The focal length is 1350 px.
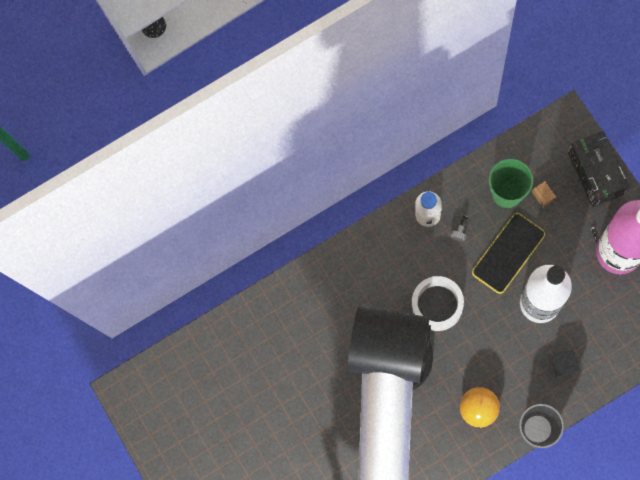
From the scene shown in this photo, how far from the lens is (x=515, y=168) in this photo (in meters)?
2.520

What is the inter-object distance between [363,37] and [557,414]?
0.757 metres

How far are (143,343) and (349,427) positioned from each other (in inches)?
36.63

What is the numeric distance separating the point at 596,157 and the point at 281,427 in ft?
2.546

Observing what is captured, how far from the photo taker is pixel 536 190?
2556 mm

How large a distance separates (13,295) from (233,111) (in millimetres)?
1224

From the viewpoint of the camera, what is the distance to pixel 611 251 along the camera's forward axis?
241.0cm

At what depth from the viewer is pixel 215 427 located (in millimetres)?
2531

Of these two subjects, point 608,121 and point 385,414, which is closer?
point 385,414

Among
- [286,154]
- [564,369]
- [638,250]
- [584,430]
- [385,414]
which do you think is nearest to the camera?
[385,414]

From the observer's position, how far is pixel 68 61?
346.4 cm

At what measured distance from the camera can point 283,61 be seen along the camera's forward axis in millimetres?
2269

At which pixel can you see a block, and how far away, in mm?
(543, 194), 2553 mm

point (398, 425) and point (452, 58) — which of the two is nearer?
point (398, 425)

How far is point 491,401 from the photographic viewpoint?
2.443 metres

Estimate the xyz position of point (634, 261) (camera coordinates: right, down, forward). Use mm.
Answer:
(564, 39, 2412)

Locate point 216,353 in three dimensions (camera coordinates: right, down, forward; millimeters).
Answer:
(-197, 216, 2559)

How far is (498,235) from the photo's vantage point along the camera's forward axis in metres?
2.560
